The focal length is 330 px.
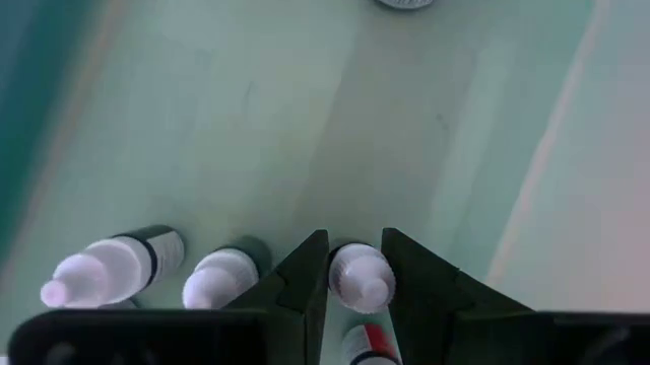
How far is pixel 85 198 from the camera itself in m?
0.125

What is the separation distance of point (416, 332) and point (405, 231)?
56mm

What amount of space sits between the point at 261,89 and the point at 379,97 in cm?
4.6

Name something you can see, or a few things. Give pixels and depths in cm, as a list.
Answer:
- white-capped food coloring bottle (361, 279): 8.3 cm

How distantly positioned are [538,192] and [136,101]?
0.161 metres

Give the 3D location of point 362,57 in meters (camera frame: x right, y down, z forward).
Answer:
(0.013, -0.050, 0.129)

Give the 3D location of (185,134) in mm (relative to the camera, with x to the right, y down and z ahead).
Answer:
(-55, -20, 127)

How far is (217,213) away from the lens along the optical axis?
0.416 ft

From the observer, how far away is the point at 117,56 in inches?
4.97

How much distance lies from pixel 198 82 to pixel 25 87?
2.26 inches

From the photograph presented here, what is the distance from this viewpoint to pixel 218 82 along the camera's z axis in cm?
12.7

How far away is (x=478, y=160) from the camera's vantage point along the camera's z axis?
0.129 m

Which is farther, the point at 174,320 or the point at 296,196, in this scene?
the point at 296,196

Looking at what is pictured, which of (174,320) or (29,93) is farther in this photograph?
(29,93)

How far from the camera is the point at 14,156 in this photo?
0.377 ft

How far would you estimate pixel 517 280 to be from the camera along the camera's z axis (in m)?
0.128

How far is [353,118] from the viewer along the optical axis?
0.128 m
